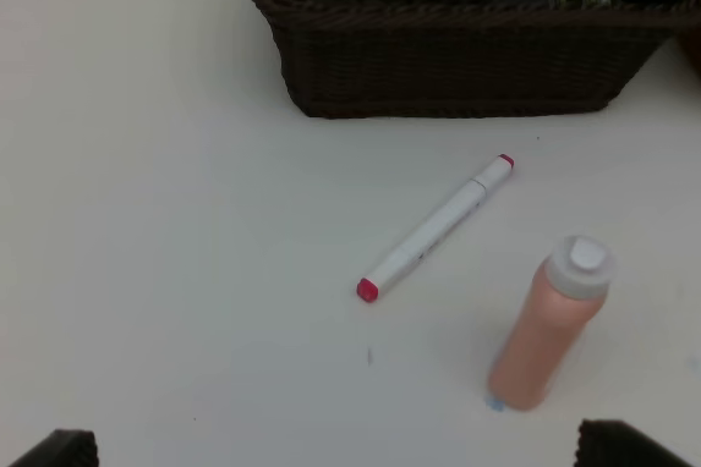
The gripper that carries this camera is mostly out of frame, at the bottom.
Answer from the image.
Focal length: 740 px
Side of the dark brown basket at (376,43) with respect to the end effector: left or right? Right
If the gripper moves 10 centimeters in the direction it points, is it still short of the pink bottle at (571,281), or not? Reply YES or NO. YES
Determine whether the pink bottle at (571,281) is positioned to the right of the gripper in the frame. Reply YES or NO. YES
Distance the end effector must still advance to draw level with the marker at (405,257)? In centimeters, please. Approx. 33.3 centimeters
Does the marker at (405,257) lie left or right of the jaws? Right
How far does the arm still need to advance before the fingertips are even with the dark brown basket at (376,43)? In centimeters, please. Approx. 39.4 centimeters
